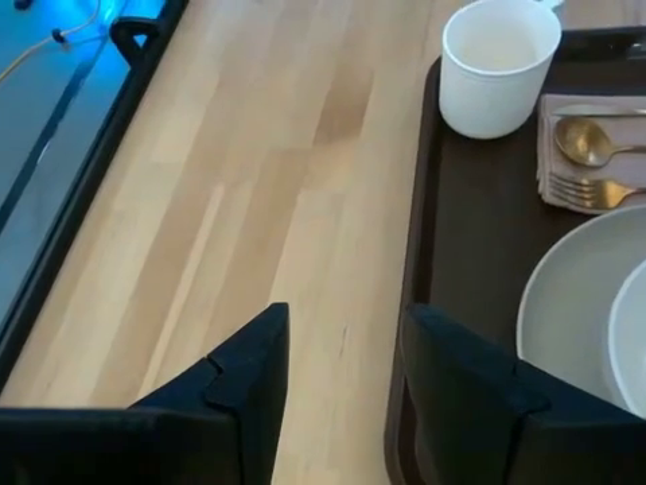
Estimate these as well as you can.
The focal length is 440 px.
1. Quick one: how much further out is point (431, 51) than point (339, 235)? Answer in a sentence.
Depth-wise, point (431, 51) exceeds point (339, 235) by 8.0 centimetres.
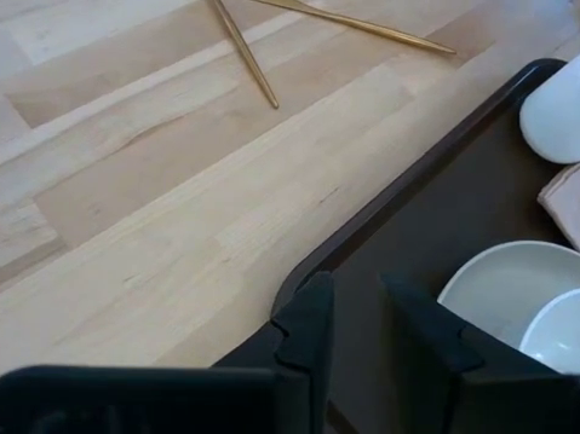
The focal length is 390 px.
2. Quick one: how much further out is point (498, 29) than point (195, 99)? Answer in a sentence.
Depth-wise, point (498, 29) exceeds point (195, 99) by 11.1 centimetres.
